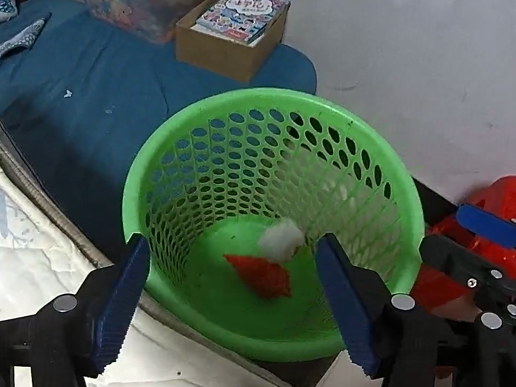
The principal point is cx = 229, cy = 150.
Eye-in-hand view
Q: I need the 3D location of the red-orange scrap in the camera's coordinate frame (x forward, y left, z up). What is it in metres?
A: (0.439, -0.048, -0.165)
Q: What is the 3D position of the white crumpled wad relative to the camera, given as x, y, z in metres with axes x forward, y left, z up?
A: (0.468, -0.078, -0.122)
